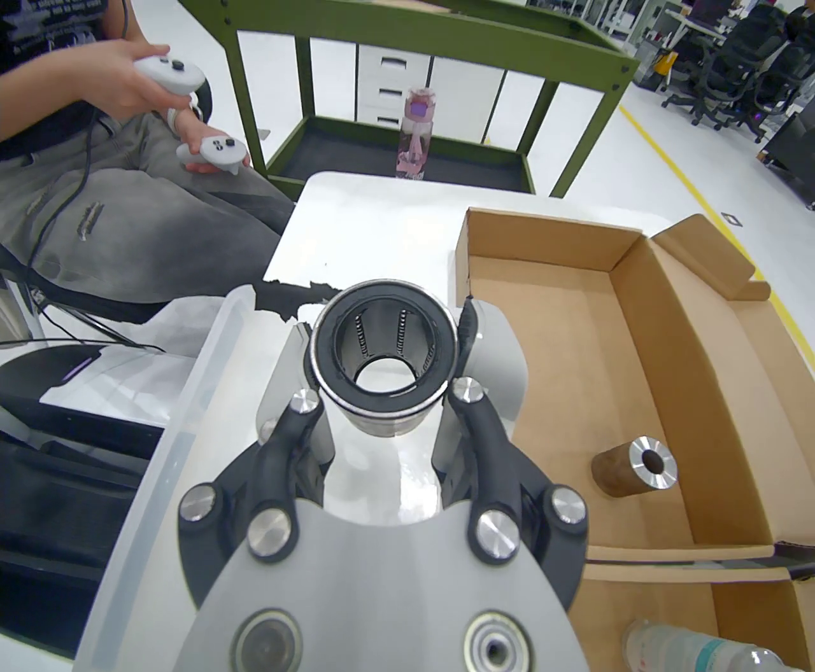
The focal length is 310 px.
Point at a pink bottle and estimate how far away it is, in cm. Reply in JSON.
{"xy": [416, 132], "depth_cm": 69.9}
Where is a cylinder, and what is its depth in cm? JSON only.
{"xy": [634, 467], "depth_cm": 21.5}
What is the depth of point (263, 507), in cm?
6.2
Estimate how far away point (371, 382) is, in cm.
29.8
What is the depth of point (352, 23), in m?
0.432
